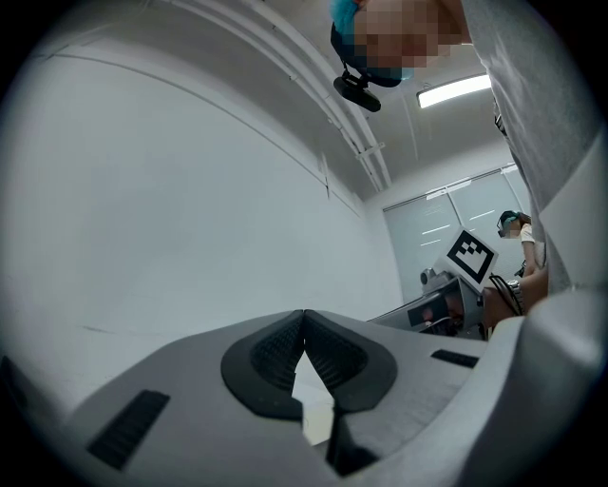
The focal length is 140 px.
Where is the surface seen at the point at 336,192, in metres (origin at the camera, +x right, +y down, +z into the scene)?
(0.356, -0.520, 1.437)

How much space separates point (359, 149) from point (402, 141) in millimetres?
1408

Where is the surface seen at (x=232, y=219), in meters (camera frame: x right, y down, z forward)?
(-0.275, -0.090, 0.524)

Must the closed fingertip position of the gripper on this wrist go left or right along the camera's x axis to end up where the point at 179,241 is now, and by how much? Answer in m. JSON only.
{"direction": "left", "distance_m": 0.389}

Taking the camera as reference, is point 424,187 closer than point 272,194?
No

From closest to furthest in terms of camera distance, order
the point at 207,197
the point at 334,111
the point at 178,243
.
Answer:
the point at 178,243, the point at 207,197, the point at 334,111

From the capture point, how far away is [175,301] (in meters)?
0.31

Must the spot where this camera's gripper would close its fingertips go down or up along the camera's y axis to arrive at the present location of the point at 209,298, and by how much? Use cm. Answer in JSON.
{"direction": "down", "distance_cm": 12.5}

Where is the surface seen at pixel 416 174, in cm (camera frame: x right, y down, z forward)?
(176.8, -105.2, 176.4)

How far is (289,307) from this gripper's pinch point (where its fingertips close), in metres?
0.57

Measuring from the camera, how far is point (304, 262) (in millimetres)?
781

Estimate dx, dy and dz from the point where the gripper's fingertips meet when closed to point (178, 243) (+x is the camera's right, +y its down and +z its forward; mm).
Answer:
(-390, -48, 249)

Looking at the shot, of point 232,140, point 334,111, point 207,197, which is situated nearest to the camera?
point 207,197

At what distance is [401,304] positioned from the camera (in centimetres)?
159.6

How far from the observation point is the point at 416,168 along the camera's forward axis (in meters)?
1.77

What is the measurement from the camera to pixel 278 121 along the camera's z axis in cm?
103.7

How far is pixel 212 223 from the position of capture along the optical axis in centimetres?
46.0

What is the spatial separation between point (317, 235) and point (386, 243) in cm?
147.7

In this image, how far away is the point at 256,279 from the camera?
54.3cm

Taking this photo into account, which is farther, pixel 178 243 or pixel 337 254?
pixel 337 254

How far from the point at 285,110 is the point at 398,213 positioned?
2015 mm

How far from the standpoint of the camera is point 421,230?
1.65 meters

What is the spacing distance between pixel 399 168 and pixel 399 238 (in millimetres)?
1179

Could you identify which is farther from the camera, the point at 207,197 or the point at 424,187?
the point at 424,187

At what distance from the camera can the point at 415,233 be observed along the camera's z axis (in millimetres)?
1696

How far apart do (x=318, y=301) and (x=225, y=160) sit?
0.87 meters

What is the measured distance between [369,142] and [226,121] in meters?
1.47
